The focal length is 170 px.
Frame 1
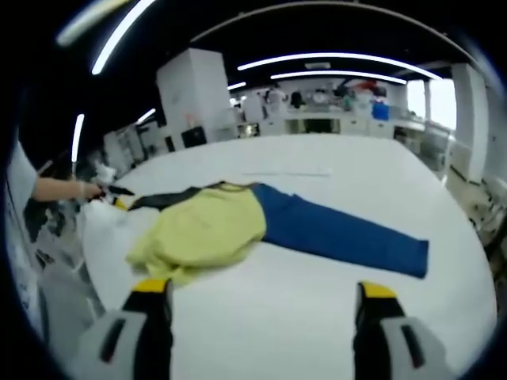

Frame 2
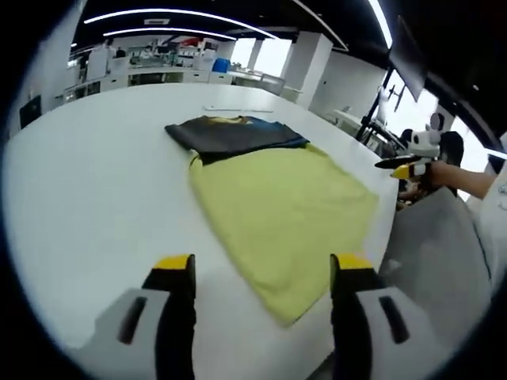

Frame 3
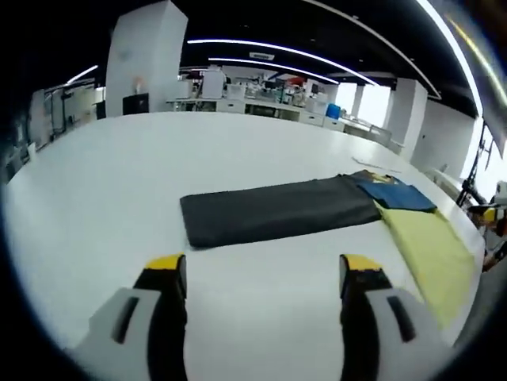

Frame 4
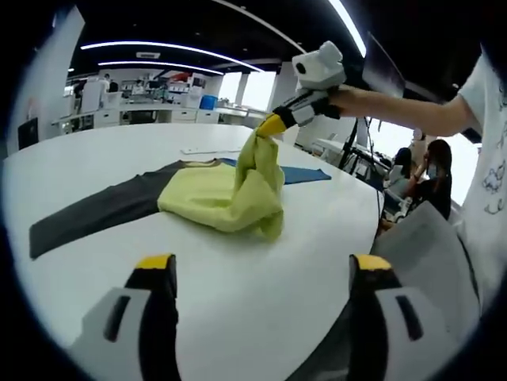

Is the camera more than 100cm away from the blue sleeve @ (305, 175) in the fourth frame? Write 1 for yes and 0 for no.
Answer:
0
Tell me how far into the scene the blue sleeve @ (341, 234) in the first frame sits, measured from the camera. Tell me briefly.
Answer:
The blue sleeve @ (341, 234) in the first frame sits about 27.0cm away.
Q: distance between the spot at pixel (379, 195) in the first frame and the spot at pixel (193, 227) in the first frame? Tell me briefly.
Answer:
~45.7cm
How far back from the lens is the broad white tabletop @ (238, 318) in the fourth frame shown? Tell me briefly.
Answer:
Maybe 14.2cm.
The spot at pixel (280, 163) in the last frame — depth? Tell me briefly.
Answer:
65.7cm.
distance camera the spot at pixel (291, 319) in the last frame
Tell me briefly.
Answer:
That's 14.9cm.
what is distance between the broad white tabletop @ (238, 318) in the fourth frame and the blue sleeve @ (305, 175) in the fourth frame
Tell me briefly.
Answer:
That's roughly 54.4cm.
